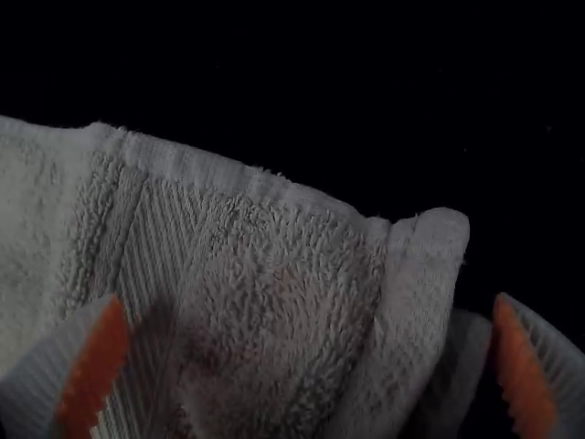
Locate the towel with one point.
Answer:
(274,275)

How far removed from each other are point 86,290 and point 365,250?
0.080m

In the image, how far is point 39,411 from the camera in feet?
0.257

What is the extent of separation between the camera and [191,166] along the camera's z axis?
5.40 inches

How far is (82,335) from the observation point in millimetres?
102

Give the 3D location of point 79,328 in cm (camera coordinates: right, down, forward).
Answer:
(-5.0, 2.3, 10.3)

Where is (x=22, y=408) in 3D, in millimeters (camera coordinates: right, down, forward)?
(-54, 35, 77)

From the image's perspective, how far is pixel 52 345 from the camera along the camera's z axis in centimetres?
9.6

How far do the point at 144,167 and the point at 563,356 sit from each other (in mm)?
119

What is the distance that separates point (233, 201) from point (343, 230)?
0.030m

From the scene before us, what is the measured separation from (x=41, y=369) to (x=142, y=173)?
67 millimetres

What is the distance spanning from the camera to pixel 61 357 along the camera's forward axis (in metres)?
0.093

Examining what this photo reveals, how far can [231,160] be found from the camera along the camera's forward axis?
13.9 cm

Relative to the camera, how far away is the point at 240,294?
13.0 cm

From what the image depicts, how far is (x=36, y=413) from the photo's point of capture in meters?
0.077

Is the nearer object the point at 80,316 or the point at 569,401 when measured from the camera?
the point at 569,401
